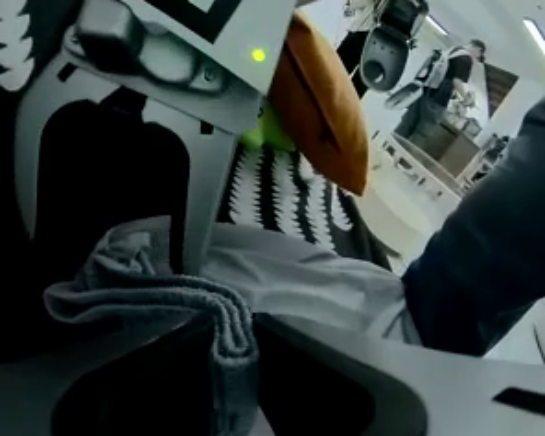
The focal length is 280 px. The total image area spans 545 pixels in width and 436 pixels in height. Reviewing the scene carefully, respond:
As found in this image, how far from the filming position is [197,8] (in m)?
0.084

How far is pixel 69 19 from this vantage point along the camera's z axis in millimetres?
178

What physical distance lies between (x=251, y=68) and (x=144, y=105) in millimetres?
58

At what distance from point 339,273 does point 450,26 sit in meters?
5.811

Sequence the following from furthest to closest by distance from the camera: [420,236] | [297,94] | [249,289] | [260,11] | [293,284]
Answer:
[420,236], [297,94], [293,284], [249,289], [260,11]

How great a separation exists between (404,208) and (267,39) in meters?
1.543

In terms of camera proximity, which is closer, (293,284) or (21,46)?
(21,46)

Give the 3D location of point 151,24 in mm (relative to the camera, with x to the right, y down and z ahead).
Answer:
(-46, -76, 87)

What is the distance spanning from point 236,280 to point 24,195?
19.7cm

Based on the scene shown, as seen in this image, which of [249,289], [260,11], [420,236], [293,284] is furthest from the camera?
[420,236]

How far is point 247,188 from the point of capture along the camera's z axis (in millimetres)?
417

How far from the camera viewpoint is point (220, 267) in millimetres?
271

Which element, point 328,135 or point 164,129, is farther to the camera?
point 328,135

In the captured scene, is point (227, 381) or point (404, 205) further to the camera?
point (404, 205)

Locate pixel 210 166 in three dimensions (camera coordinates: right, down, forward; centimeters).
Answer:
(-3.1, -2.6, 13.8)

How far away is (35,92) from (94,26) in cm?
5.2

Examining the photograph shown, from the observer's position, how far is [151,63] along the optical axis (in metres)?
0.103

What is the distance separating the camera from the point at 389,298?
1.278 feet

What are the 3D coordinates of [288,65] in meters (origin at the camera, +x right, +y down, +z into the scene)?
(0.027, -0.209, 0.350)

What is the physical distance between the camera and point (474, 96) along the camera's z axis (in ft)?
11.189

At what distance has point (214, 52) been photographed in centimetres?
9.3

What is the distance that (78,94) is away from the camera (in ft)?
0.348

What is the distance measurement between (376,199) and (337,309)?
3.755 feet
